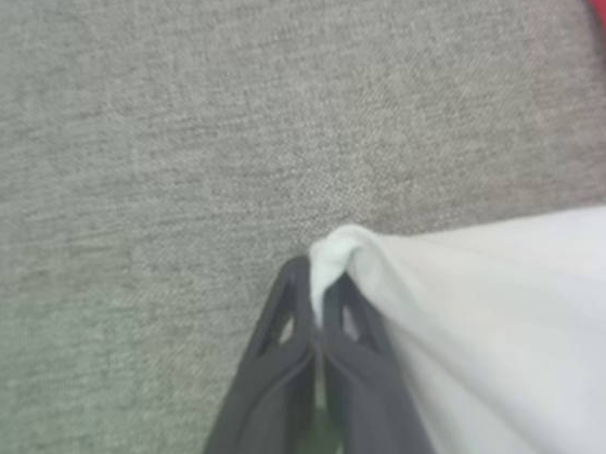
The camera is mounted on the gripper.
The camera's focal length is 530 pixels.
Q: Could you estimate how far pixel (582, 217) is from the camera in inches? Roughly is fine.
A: About 4 inches.
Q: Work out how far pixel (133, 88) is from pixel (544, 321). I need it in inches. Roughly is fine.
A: Close to 4 inches.
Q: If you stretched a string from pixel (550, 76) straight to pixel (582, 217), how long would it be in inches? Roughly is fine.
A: Best guess: 1 inch.
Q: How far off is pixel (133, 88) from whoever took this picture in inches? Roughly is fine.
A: Somewhere near 4 inches.
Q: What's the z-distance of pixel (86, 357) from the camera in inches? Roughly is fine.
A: That's 4 inches.
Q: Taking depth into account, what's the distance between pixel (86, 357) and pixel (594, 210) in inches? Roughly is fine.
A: My estimate is 4 inches.
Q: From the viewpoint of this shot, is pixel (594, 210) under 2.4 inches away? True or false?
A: False
